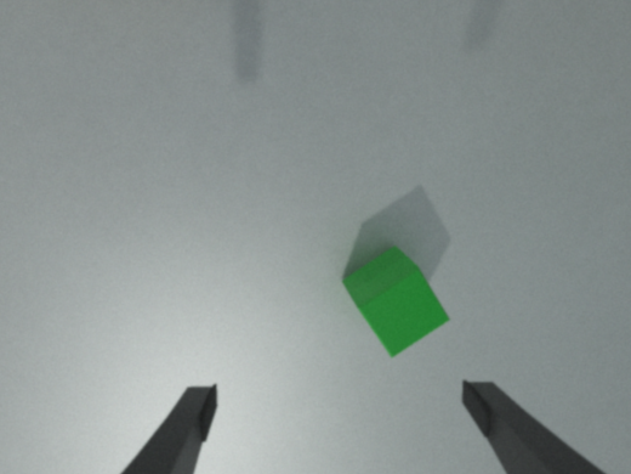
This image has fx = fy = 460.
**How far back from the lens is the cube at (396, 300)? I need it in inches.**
7.0 in

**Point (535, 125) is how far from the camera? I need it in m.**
0.198 m

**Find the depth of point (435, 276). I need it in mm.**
211 mm

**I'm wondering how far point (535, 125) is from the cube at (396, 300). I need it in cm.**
9.7 cm

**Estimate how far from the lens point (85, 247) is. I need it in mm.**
181 mm

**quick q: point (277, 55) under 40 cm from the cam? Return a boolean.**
True

